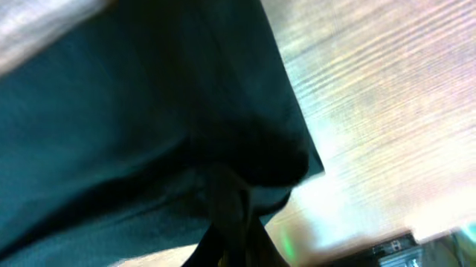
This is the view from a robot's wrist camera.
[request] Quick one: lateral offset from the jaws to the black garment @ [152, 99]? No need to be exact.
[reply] Left: 4 centimeters
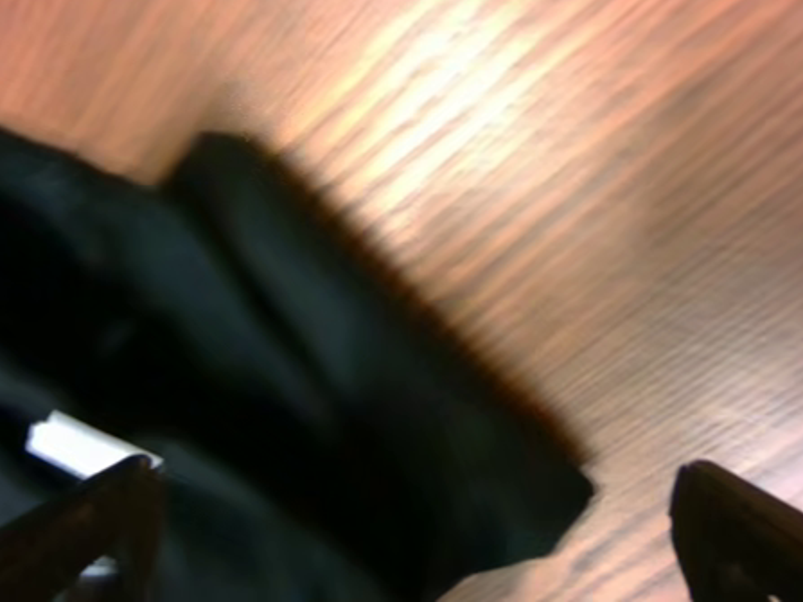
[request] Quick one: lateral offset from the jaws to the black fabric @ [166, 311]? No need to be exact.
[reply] Left: 8 centimeters
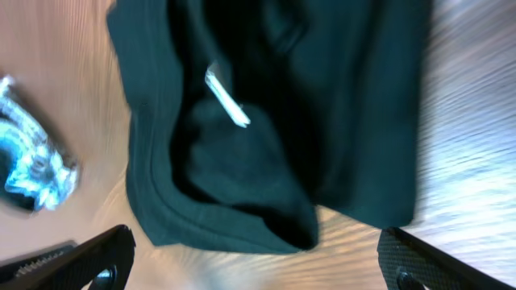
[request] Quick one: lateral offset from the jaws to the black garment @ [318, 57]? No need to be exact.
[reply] Right: 4 centimeters
